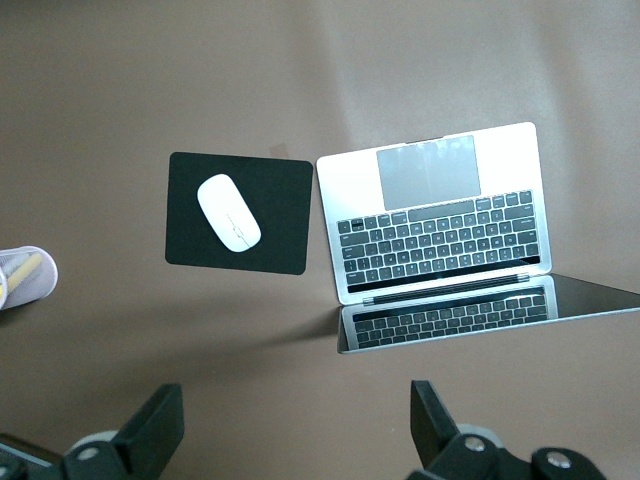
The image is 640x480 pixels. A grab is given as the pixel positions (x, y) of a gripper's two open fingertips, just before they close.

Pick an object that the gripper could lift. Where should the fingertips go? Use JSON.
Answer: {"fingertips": [[208, 227], [253, 200]]}

